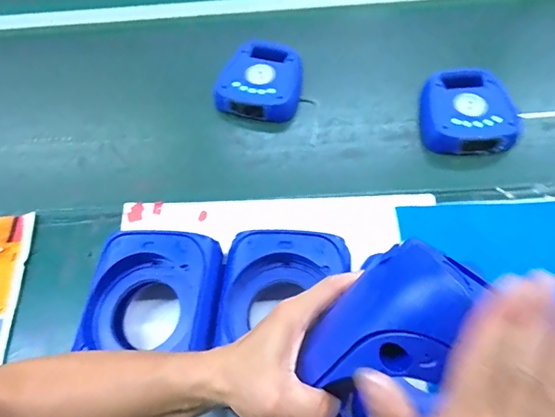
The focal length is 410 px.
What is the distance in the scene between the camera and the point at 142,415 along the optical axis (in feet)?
0.99

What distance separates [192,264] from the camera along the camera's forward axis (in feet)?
1.78

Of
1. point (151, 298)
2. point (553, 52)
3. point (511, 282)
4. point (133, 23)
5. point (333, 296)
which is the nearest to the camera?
point (511, 282)

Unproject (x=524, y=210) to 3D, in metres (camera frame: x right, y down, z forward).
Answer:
(0.390, 0.003, 0.646)

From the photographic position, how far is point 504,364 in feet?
0.65

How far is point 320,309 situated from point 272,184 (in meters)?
0.45

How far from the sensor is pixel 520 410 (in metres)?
0.20

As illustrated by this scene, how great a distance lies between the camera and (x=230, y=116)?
0.78m

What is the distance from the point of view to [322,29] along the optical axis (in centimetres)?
97.6

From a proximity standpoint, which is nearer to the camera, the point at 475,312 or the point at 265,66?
the point at 475,312

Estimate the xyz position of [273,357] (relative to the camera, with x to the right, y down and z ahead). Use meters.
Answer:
(-0.003, 0.101, 0.276)

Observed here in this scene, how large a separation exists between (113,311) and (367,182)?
1.513 feet

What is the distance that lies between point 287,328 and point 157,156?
558 mm

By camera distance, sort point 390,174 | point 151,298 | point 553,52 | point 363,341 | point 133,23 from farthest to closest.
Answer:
point 133,23, point 553,52, point 390,174, point 151,298, point 363,341

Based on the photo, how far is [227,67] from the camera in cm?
78.2

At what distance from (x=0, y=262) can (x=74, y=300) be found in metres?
0.13

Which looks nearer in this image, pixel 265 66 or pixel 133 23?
pixel 265 66

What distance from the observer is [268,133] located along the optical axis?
762 millimetres

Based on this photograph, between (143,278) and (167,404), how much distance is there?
281 millimetres

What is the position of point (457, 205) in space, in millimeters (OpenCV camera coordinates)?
(288, -5, 652)

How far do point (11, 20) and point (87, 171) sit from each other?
1.521ft

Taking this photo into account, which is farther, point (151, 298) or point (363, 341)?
point (151, 298)

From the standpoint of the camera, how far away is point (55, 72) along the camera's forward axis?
2.884ft
